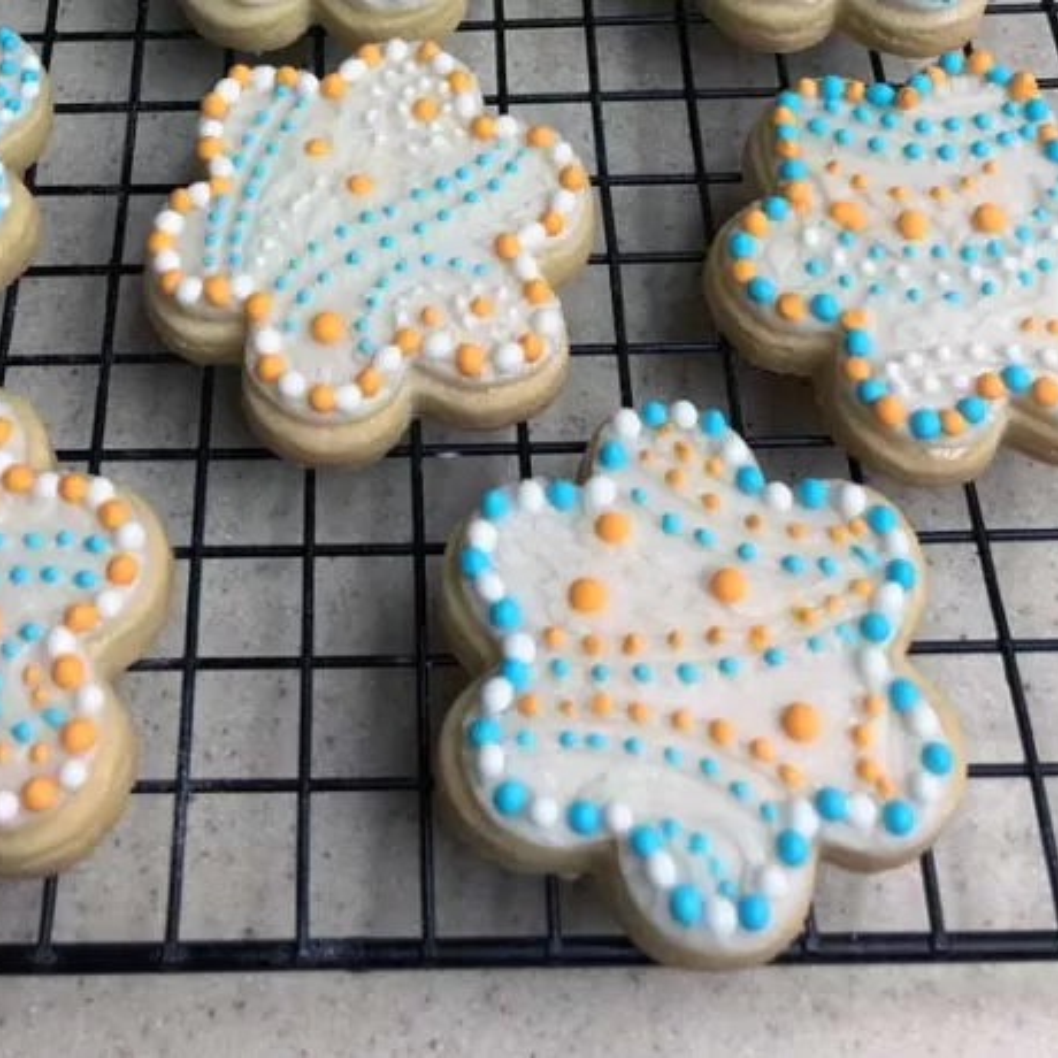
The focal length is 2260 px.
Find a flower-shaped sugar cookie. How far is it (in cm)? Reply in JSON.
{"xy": [693, 684], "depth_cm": 29.3}
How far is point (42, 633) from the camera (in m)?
0.30
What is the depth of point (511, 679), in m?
0.29
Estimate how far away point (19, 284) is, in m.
0.35
